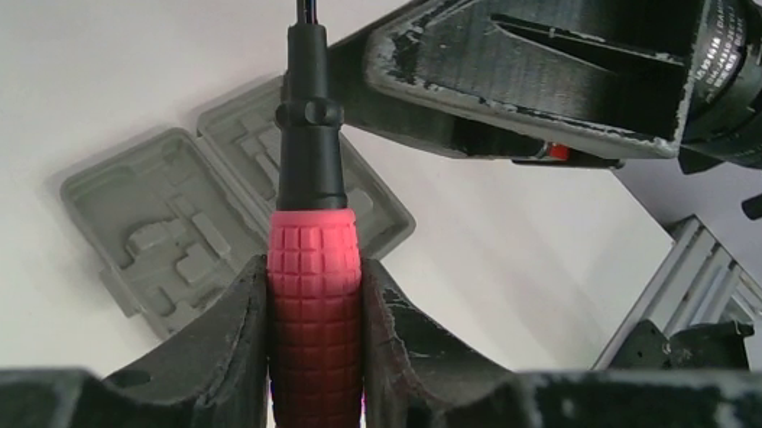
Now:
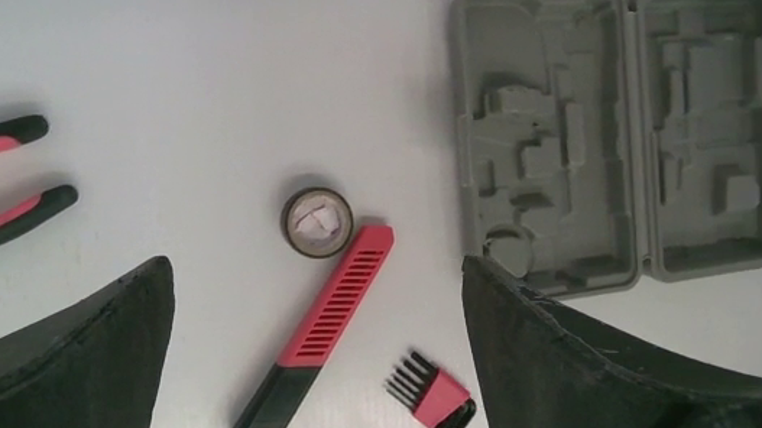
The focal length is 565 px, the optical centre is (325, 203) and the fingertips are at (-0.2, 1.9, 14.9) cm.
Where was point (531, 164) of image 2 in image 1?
[188, 271]
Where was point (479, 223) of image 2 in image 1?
[173, 334]
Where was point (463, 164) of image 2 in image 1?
[133, 302]
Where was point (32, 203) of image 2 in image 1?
out of view
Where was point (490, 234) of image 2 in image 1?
[191, 338]
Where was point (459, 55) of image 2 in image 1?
[85, 232]
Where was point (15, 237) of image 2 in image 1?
out of view
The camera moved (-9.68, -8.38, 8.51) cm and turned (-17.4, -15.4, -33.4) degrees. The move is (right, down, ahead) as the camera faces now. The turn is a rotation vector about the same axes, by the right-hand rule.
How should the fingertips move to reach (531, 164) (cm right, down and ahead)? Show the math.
Match in image 1: (188, 271)
Lens distortion: small
With the camera's turn undone = (188, 271) rotated by (17.4, 15.4, 33.4) degrees = (369, 64)
Disparity in x = 369 − 531 = -162 px
Pixels from centre = 369 − 325 = 44 px
Depth = (focal length × move right − pixels from centre × move ahead) / disparity = (565 × (-9.68) − 44 × 8.51) / (-162) = (-5469.2 − 374.44) / (-162) = -5843.64 / (-162) = 36.1 cm
Right of the camera = (x − centre x) × depth / focal length = (531 − 325) × 36.1 / 565 = 13.2 cm
Down from the camera = (y − centre y) × depth / focal length = (164 − 203) × 36.1 / 565 = -2.5 cm
Offset = (right, down, depth) − fingertips = (13.2, -2.5, 36.1) − (-0.2, 1.9, 14.9) = (13.4, -4.4, 21.2) cm
Would the fingertips close on that exact spot? no
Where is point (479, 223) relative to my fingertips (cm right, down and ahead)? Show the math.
Match in image 1: (173, 334)
Lens distortion: small
With the camera's turn undone = (173, 334) rotated by (17.4, 15.4, 33.4) degrees = (325, 109)
Disparity in x = 325 − 479 = -154 px
Pixels from centre = 325 − 325 = 0 px
Depth = (focal length × move right − pixels from centre × move ahead) / disparity = (565 × (-9.68) − 0 × 8.51) / (-154) = (-5469.2 − 0) / (-154) = -5469.2 / (-154) = 35.5 cm
Right of the camera = (x − centre x) × depth / focal length = (479 − 325) × 35.5 / 565 = 9.7 cm
Down from the camera = (y − centre y) × depth / focal length = (223 − 203) × 35.5 / 565 = 1.3 cm
Offset = (right, down, depth) − fingertips = (9.7, 1.3, 35.5) − (-0.2, 1.9, 14.9) = (9.9, -0.6, 20.6) cm
Would the fingertips close on that exact spot? no
